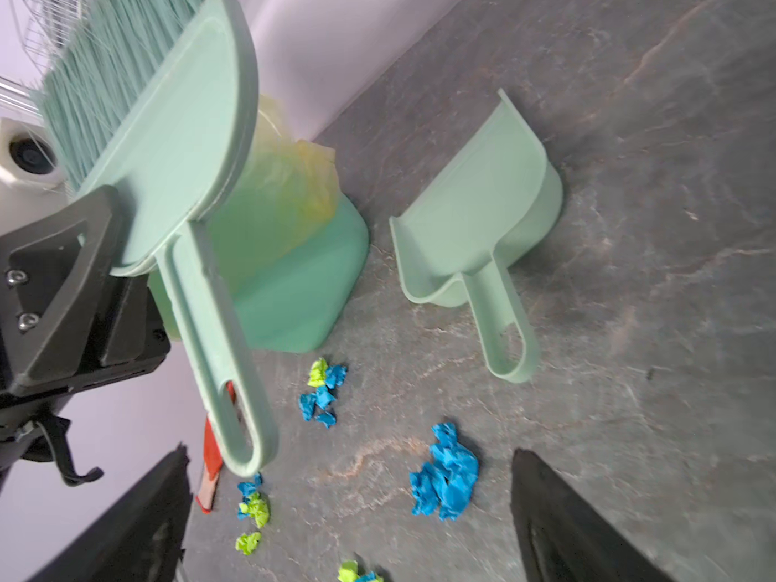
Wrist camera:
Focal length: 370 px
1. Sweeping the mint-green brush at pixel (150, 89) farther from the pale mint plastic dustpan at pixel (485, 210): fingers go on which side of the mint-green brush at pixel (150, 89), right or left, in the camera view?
right
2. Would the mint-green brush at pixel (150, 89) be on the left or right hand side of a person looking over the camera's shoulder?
left
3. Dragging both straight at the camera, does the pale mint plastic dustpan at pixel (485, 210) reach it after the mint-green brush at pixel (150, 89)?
yes
